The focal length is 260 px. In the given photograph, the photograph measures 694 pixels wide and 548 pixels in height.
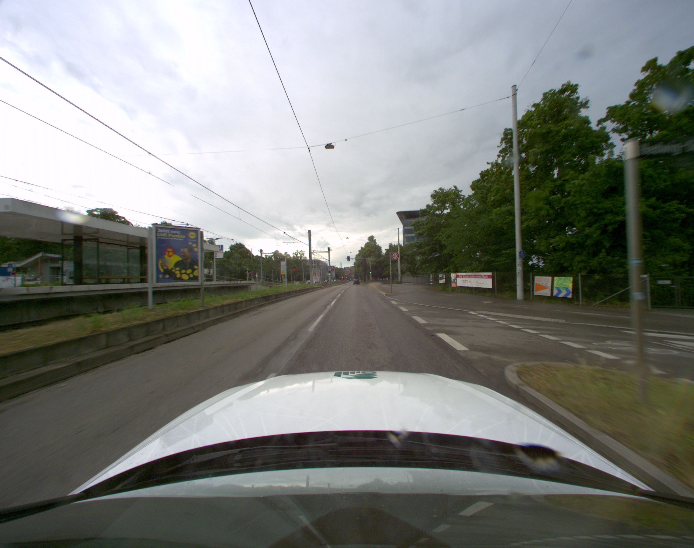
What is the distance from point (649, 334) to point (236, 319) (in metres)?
12.5

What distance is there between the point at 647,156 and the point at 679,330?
8.04 metres

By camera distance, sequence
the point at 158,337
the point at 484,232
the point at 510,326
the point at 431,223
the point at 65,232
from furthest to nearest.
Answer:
the point at 431,223, the point at 484,232, the point at 65,232, the point at 510,326, the point at 158,337

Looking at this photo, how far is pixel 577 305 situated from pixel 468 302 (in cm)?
483

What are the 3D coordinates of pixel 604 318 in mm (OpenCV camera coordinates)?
(8728, 1584, 8983)

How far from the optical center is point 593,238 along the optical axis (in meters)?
12.1

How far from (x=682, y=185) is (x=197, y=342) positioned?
784 inches

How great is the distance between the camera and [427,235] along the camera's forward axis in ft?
78.5

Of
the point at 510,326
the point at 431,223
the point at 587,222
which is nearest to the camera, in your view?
the point at 510,326

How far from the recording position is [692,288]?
60.9ft

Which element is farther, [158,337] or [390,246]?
[390,246]

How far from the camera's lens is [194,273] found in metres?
8.73

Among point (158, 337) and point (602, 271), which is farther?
point (602, 271)

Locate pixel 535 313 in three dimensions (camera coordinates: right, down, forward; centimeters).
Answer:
(711, 158, 1006)

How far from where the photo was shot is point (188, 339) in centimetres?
658

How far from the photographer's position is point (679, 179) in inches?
440

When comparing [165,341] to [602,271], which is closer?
[165,341]

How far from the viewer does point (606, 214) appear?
455 inches

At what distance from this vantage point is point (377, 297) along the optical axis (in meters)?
18.2

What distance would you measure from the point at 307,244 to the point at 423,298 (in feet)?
66.4

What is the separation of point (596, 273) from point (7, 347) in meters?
19.2

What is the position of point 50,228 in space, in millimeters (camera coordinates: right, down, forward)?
(-11769, -1690, 10138)

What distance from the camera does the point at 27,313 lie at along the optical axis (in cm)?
835
